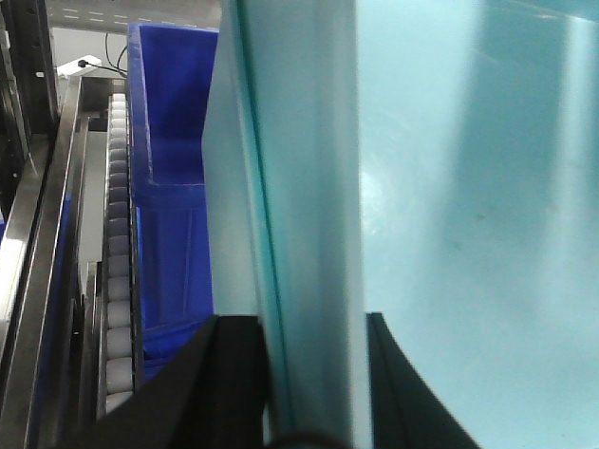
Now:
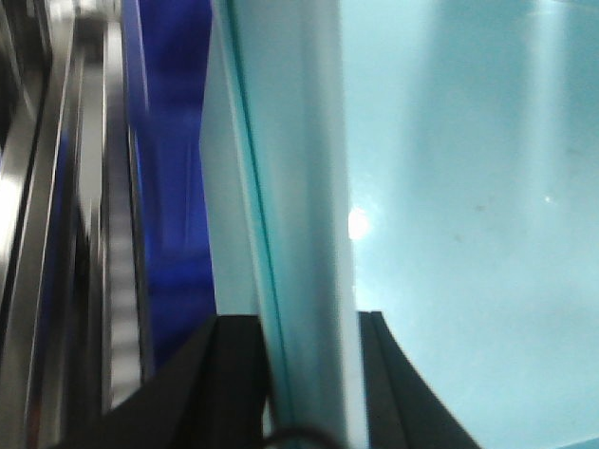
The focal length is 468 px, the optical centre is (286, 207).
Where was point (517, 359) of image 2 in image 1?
[511, 416]
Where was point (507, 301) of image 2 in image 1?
[498, 358]
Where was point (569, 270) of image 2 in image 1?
[558, 325]
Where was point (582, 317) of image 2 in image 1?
[573, 373]
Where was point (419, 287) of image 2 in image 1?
[411, 344]
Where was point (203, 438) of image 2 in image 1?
on the gripper
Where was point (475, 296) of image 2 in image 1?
[467, 353]
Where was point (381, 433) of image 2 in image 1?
on the gripper
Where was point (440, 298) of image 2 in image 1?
[433, 356]
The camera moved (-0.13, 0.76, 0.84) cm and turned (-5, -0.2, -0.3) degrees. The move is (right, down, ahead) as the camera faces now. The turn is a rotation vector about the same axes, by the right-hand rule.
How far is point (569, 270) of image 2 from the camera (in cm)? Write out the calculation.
Same point in image 1: (558, 325)
Lens distortion: small
With the camera's turn undone = (558, 325) rotated by (5, 0.2, 0.3) degrees = (555, 284)
Shift in x = 555 - 569 = -14 px
Pixels from centre = 555 - 286 = 269 px
Depth = (focal length * move right - pixels from centre * move ahead) / shift = (468 * (-0.13) - 269 * 0.84) / (-14) = (-60.84 - 225.96) / (-14) = -286.8 / (-14) = 20.5 cm
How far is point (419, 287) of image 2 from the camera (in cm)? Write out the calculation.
Same point in image 1: (411, 344)
Lens distortion: small
With the camera's turn undone = (411, 344) rotated by (5, 0.2, 0.3) degrees = (409, 301)
Shift in y = 301 - 287 = 14 px
Pixels from centre = 301 - 207 = 94 px
Depth = (focal length * move down - pixels from centre * move ahead) / shift = (468 * 0.76 - 94 * 0.84) / 14 = (355.68 - 78.96) / 14 = 276.72 / 14 = 19.8 cm
